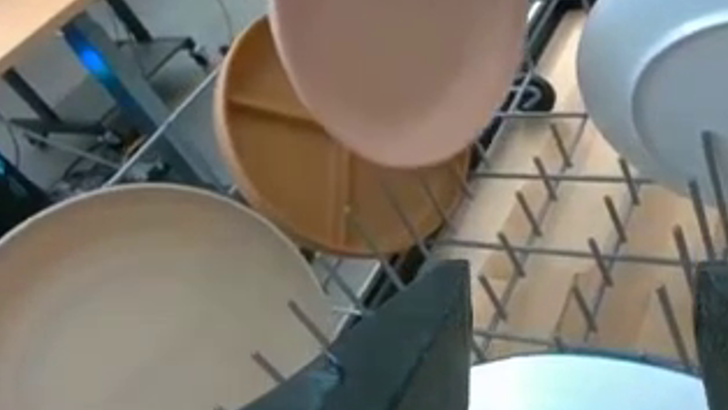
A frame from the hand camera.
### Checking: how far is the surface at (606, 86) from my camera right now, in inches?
Approx. 14.0 in.

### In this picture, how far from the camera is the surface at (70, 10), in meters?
Approx. 1.767 m.

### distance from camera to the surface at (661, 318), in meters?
Approx. 0.440 m.

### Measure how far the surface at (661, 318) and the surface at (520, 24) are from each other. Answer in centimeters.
Approx. 20.5 cm.

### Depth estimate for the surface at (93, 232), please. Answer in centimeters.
Approx. 41.4 cm.

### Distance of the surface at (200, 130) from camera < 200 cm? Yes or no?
No.

